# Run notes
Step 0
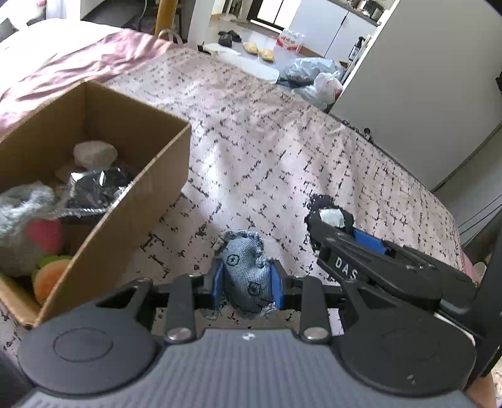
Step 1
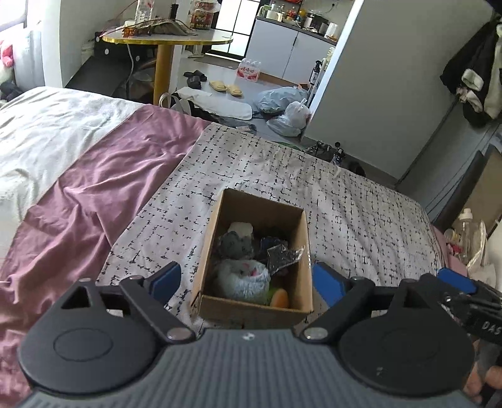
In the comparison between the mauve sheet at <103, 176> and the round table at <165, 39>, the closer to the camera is the mauve sheet.
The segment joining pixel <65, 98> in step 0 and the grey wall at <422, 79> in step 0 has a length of 1.425 m.
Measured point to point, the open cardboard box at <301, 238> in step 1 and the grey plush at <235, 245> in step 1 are 0.110 m apart.
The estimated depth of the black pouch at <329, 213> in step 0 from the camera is 0.211 m.
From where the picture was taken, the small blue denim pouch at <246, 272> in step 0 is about 0.132 m away.
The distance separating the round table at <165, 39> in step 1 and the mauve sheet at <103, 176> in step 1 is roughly 0.486 m.
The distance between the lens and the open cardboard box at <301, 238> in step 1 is 0.379 m.
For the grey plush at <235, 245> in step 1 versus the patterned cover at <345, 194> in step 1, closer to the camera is the grey plush.
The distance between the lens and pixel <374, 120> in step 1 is 1.346 m.
